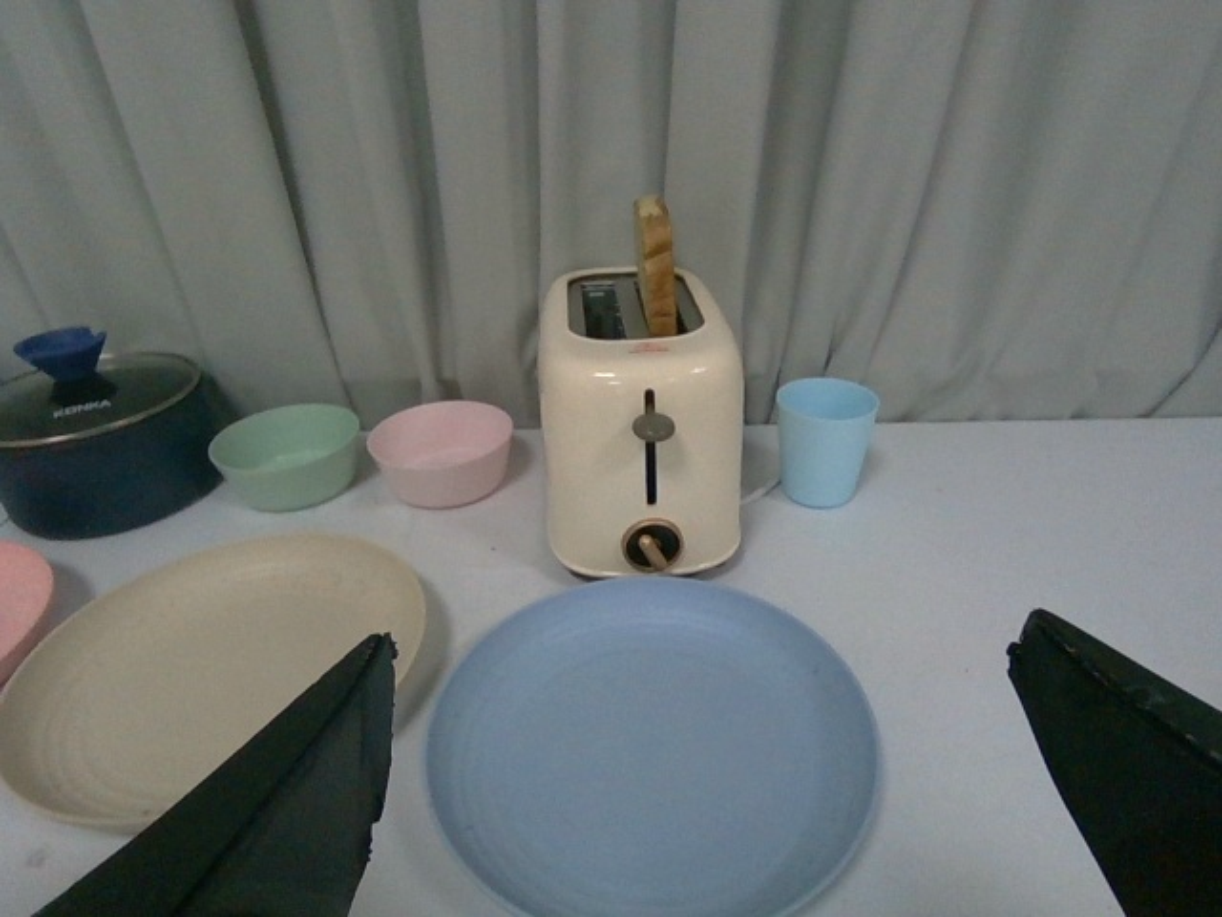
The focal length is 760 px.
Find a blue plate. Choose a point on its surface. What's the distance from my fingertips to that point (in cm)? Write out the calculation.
Where the fingertips would meet: at (671, 638), depth ≈ 10.0 cm
Blue plate: at (653, 747), depth ≈ 39.8 cm
Forward = object depth - fingertip depth = 39.8 - 10.0 = 29.8 cm
Right of the fingertips ≈ 1.4 cm
Down from the fingertips ≈ 12.4 cm
Total distance = √(forward² + right² + down²) = √(29.8² + 1.4² + 12.4²) = 32.3 cm
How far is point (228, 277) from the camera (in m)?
0.623
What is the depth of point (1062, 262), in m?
0.620
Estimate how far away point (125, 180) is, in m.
0.590
